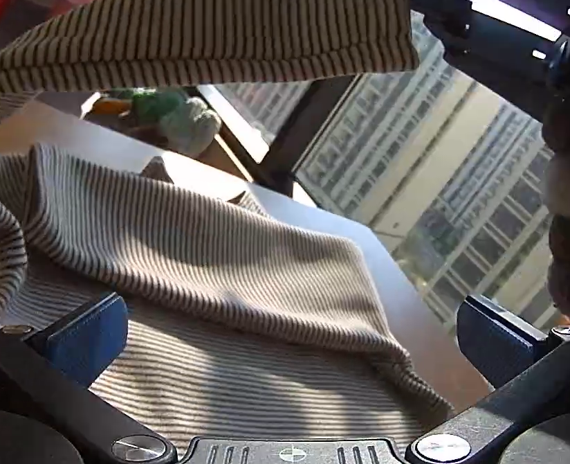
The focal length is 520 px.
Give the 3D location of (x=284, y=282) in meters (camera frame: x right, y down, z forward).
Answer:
(0.000, 0.036, 0.365)

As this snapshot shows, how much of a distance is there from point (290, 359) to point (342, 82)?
3.937 feet

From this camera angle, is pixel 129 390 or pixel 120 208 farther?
pixel 120 208

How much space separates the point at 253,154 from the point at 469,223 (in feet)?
2.269

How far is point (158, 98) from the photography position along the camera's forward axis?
1.673m

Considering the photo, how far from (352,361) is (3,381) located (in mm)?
303

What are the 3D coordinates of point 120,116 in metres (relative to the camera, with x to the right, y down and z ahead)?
(-0.574, -0.393, 1.700)

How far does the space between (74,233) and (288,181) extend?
1.243 m

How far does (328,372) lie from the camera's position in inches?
12.82

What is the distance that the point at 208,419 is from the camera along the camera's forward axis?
9.41 inches

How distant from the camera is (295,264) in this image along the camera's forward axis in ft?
1.267

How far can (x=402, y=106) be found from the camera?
1.311 m

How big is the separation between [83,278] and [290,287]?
148 mm

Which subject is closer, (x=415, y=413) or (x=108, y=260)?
(x=108, y=260)

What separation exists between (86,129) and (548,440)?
0.434 metres

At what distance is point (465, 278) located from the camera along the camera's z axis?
45.41 inches

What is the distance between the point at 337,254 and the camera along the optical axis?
1.385ft

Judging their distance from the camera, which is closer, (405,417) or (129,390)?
(129,390)

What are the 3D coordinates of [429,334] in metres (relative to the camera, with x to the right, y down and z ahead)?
(0.142, 0.104, 0.496)

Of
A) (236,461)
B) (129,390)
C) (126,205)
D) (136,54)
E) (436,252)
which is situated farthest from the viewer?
(436,252)

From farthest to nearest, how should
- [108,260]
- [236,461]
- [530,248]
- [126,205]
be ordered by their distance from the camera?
1. [530,248]
2. [126,205]
3. [108,260]
4. [236,461]

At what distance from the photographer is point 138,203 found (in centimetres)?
32.4

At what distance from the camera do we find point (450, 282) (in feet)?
3.873
